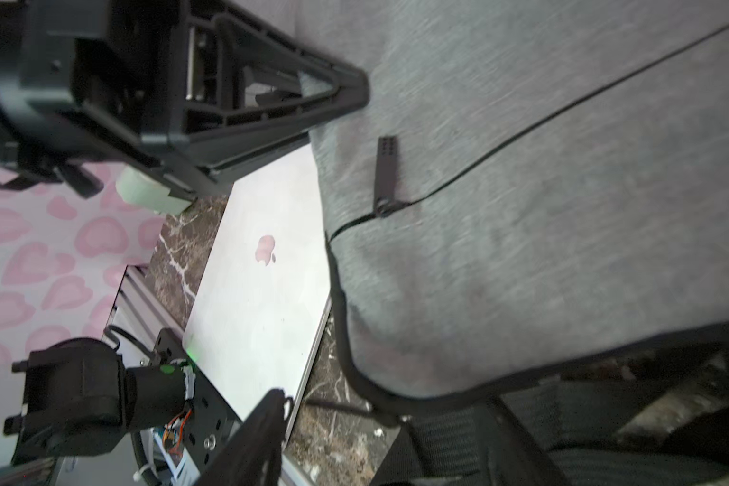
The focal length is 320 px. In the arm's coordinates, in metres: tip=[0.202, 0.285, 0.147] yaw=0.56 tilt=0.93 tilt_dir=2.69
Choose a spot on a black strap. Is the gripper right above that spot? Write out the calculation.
Black strap: pixel (456, 451)
Spot straight below the gripper: (397, 399)
Gap right in the picture ~ -0.033 m (as if seen from straight overhead; perspective puts the point's pixel right of the landing spot)
Gap up in the picture ~ -0.049 m
Picture right, in the arm's axes = (cos(yaw), sin(yaw)) = (cos(0.56), sin(0.56)) = (0.847, 0.531)
Picture up, in the arm's axes = (-sin(yaw), cos(yaw)) = (-0.531, 0.847)
Move = gap right * picture right + gap up * picture up = -0.033 * (0.847, 0.531) + (-0.049) * (-0.531, 0.847) = (-0.002, -0.059) m
New position = tip + move = (0.202, 0.285) + (-0.002, -0.059) = (0.200, 0.226) m
Length of the move = sqrt((-0.002)**2 + (-0.059)**2) = 0.059 m
Lined up (within 0.02 m)? 0.059 >= 0.02, so no
